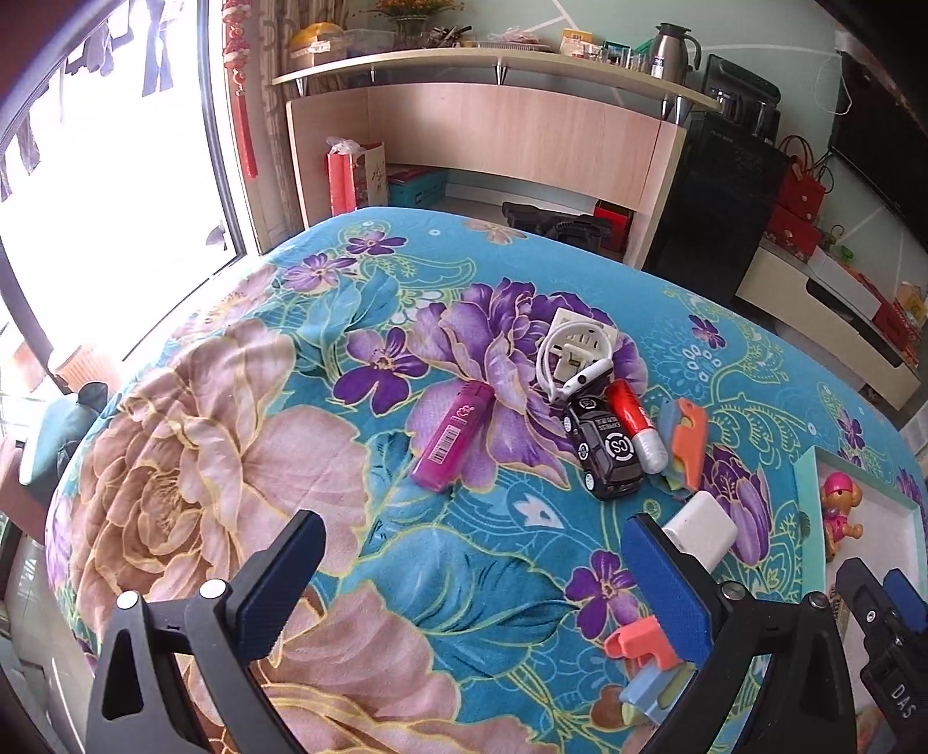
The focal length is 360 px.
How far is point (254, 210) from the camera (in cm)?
103.0
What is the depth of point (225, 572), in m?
0.150
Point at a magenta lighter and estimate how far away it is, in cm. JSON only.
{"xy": [436, 470], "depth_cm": 19.3}
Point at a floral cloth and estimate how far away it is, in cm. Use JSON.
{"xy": [452, 622], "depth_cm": 14.9}
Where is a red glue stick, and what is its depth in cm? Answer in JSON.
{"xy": [649, 446], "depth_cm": 18.9}
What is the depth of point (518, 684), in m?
0.130
